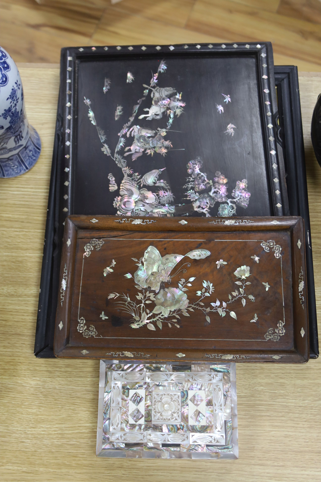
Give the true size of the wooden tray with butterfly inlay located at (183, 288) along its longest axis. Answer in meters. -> Approx. 0.285 meters
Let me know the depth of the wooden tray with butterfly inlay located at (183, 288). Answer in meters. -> Approx. 0.613 meters
